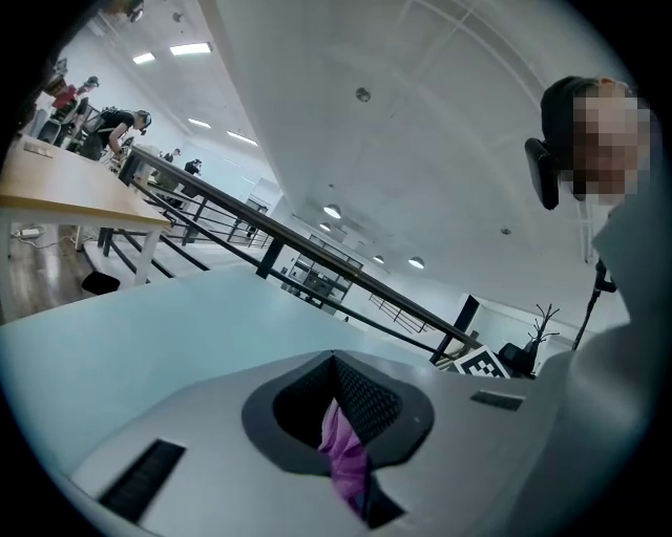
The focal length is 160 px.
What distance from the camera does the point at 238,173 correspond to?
185.23 inches

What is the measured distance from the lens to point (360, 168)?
3.317 meters

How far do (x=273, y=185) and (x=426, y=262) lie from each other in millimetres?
6098

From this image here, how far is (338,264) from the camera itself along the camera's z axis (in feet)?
2.829

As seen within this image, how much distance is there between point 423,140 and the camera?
2013 millimetres

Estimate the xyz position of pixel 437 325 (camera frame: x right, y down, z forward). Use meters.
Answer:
(0.755, 0.427, 1.024)

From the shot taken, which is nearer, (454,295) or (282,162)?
(282,162)

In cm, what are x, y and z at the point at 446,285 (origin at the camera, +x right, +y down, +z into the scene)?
(381.9, 60.5, 479.6)

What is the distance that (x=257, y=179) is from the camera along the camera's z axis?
483.8 cm

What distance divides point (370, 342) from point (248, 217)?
909mm

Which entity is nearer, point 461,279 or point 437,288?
point 461,279

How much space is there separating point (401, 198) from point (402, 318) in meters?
4.242

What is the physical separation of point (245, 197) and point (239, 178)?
78.3 centimetres

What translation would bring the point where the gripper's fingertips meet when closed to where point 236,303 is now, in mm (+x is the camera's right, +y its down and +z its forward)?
(-297, 50, 306)

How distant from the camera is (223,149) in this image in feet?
13.755

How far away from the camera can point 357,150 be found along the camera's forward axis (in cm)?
285.1

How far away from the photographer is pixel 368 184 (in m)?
3.711

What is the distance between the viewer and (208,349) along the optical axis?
0.721ft

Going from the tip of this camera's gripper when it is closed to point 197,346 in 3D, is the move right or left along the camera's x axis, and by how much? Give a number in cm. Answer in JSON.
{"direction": "left", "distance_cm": 24.8}

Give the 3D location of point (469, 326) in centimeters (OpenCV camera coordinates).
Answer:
(429.4, 187.6, 402.1)

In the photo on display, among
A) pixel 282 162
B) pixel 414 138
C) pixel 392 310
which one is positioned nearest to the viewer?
pixel 414 138

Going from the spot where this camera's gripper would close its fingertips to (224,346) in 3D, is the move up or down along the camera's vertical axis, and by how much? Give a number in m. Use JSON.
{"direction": "down", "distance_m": 0.098}

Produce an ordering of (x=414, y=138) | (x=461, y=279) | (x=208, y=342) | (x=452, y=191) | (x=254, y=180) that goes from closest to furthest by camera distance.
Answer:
(x=208, y=342) < (x=414, y=138) < (x=452, y=191) < (x=461, y=279) < (x=254, y=180)

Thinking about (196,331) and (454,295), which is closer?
(196,331)

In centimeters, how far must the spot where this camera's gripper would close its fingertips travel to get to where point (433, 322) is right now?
119.0

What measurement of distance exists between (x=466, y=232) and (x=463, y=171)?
1.506 metres

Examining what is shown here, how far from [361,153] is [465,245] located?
330.2cm
